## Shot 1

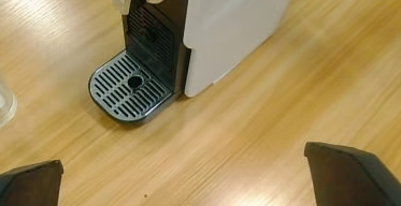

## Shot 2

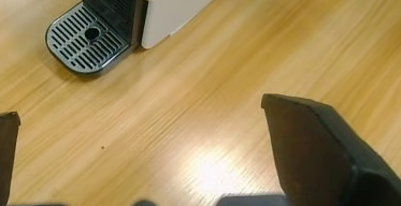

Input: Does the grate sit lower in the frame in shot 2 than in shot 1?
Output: no
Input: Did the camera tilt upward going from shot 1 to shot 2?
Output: no
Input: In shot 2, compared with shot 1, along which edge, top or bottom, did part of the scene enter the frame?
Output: bottom
